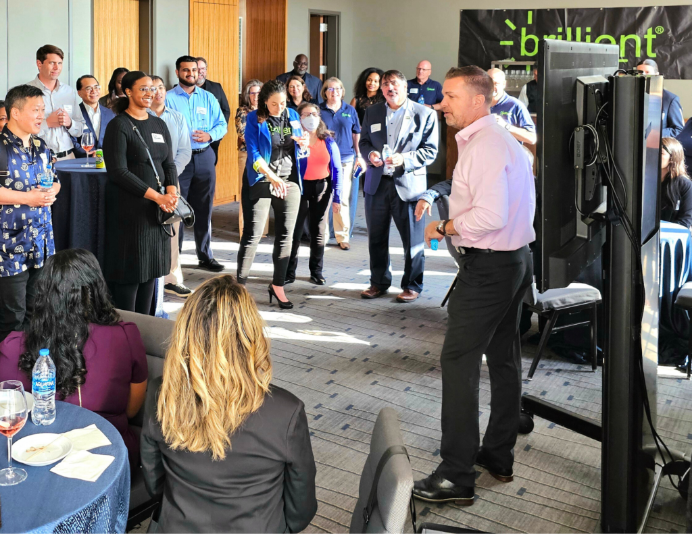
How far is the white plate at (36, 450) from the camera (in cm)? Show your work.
Opposite edges: (11, 452), (72, 447)
True size ≈ 15.6 cm
Apparent size = √((72 - 11)² + (452 - 447)²) = 61 px
Focal length ≈ 720 px
Distance = focal length · true size / apparent size = 720 · 15.6 / 61 = 184.1 cm
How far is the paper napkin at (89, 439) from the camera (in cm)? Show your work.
Opposite edges: (72, 450), (109, 440)
True size ≈ 10.1 cm
Apparent size = √((109 - 72)² + (450 - 440)²) = 38 px
Distance = focal length · true size / apparent size = 720 · 10.1 / 38 = 191.4 cm
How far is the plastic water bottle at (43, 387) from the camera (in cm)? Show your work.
Opposite edges: (43, 348), (43, 425)
True size ≈ 21.1 cm
Apparent size = 425 - 348 = 77 px
Distance = focal length · true size / apparent size = 720 · 21.1 / 77 = 197.3 cm
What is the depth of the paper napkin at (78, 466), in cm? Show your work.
Opposite edges: (50, 470), (114, 457)
True size ≈ 16.0 cm
Apparent size = √((114 - 50)² + (470 - 457)²) = 65 px
Distance = focal length · true size / apparent size = 720 · 16.0 / 65 = 177.2 cm
